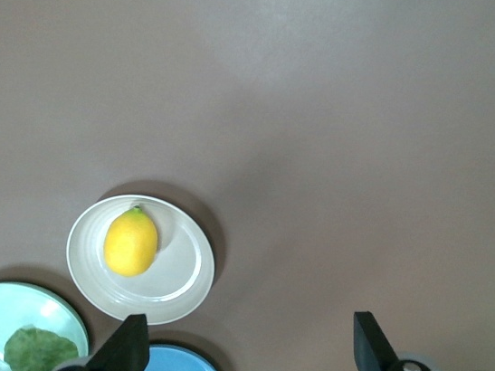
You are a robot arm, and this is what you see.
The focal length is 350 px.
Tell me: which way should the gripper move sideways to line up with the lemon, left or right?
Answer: left
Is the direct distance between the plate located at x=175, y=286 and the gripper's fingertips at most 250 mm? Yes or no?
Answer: no
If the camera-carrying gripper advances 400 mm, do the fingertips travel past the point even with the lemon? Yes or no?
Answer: yes
